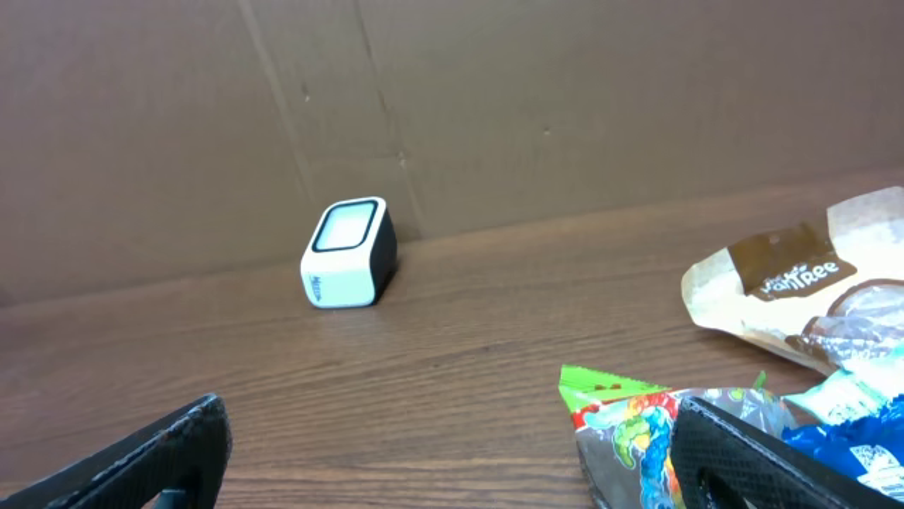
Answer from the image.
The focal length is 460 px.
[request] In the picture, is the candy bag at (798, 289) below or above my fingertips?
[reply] Above
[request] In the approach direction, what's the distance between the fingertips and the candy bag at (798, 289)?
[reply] 211 mm
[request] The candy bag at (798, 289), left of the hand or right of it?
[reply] Right
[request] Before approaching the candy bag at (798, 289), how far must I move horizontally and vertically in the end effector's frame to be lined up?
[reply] Right 246 mm; down 86 mm
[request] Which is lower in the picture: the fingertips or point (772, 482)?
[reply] Point (772, 482)
